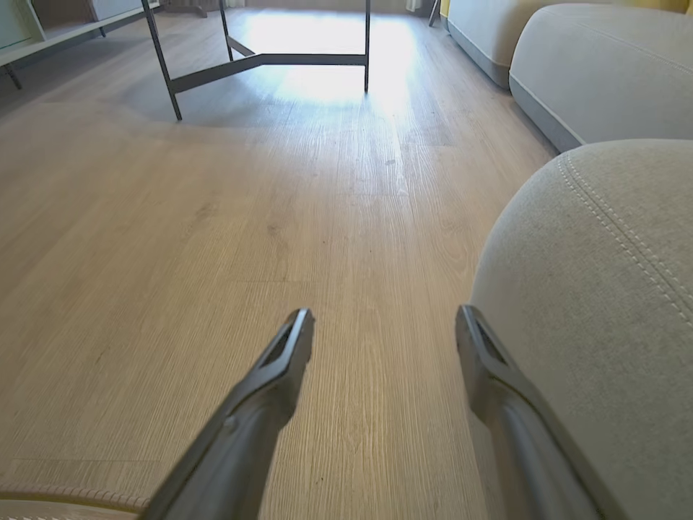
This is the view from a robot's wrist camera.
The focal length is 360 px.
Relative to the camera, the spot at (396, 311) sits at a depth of 59.5 cm.
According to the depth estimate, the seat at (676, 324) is 15.8 cm from the camera.
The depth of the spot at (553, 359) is 23.0 cm.
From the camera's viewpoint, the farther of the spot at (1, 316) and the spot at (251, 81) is the spot at (251, 81).
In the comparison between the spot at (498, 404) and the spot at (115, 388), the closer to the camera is the spot at (498, 404).
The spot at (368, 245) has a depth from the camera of 72.3 cm.
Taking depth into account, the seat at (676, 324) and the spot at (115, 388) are 61.8 cm apart.
